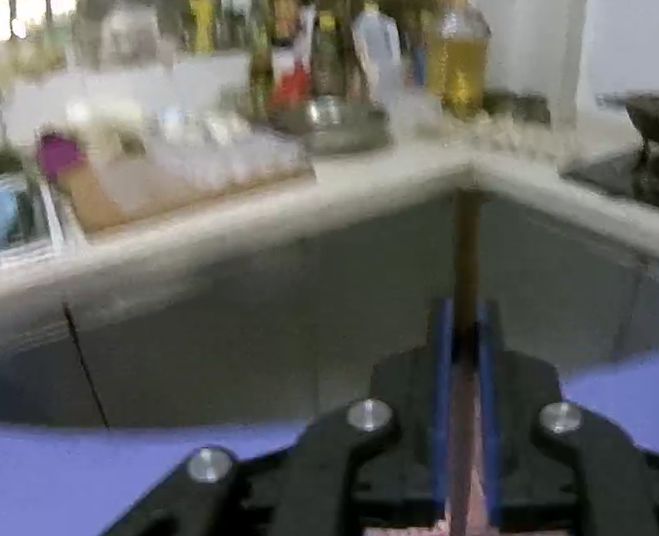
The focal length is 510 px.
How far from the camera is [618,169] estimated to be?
888mm

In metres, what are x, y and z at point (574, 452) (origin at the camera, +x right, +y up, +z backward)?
(0.036, -0.030, -0.069)

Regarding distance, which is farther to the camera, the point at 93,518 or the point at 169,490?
the point at 93,518

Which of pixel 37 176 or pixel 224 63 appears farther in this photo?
pixel 224 63

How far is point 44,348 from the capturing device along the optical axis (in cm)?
58.9

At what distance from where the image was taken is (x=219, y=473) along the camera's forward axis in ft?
0.258

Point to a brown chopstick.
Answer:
(466, 254)

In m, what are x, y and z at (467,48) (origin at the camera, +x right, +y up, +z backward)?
(0.298, 0.494, -1.053)

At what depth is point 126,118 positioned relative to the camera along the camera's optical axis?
0.951m

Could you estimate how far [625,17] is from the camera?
1040mm

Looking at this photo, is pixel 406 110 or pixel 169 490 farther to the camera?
pixel 406 110

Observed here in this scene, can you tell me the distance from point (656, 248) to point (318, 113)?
69.4cm

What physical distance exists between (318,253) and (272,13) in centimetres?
71.4

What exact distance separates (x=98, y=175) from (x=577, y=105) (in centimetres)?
119.7

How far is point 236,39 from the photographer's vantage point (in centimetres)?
114.4

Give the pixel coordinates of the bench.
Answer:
(36, 503)

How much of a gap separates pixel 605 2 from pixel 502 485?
1405mm

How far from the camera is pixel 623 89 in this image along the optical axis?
1.116m

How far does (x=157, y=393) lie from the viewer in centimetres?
71.8
